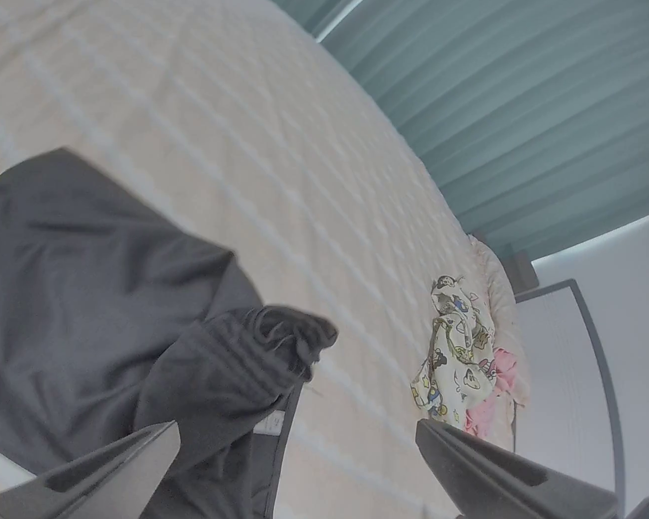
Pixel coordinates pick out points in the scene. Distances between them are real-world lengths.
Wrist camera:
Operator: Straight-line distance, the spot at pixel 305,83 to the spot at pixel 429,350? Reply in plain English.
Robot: The spot at pixel 429,350 lies at a distance from the spot at pixel 305,83 of about 64.8 cm.
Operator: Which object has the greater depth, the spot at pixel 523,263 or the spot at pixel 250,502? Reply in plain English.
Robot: Measured from the camera, the farther of the spot at pixel 523,263 and the spot at pixel 250,502 is the spot at pixel 523,263.
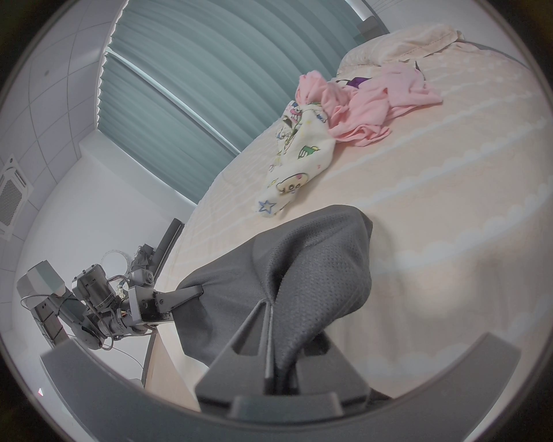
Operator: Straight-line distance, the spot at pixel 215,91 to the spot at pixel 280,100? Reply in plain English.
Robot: The spot at pixel 280,100 lies at a distance from the spot at pixel 215,91 of about 65.5 cm.
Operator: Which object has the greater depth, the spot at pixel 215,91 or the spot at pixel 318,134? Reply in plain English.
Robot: Measured from the camera, the farther of the spot at pixel 215,91 and the spot at pixel 318,134 is the spot at pixel 215,91.
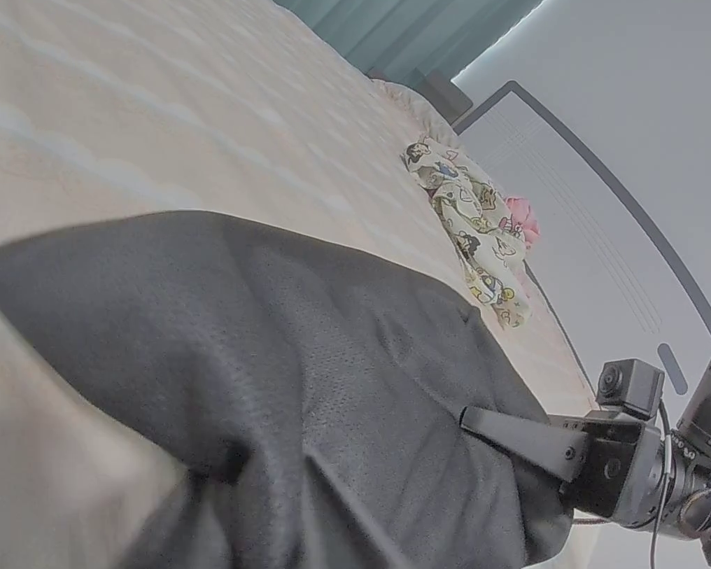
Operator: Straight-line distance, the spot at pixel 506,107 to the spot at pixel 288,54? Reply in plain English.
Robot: The spot at pixel 288,54 lies at a distance from the spot at pixel 506,107 of about 127.9 cm.
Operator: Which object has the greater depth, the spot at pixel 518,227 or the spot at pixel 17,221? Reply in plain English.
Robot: Measured from the camera, the farther of the spot at pixel 518,227 and the spot at pixel 17,221 is the spot at pixel 518,227.
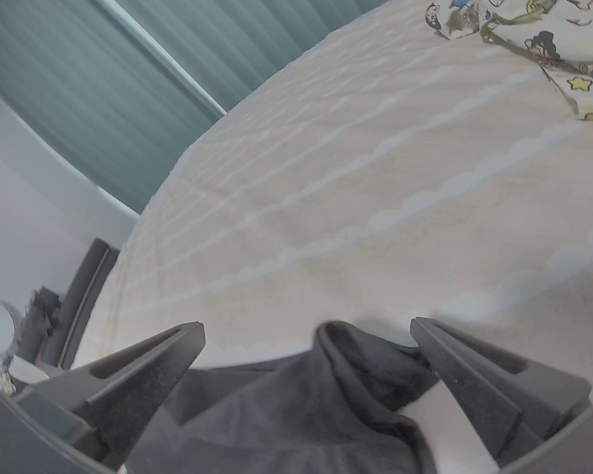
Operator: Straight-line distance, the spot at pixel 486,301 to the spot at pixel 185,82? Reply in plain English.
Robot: The spot at pixel 185,82 lies at a distance from the spot at pixel 486,301 of about 166.3 cm.
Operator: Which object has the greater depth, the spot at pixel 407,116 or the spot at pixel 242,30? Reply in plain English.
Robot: Measured from the camera, the farther of the spot at pixel 407,116 and the spot at pixel 242,30 is the spot at pixel 242,30.
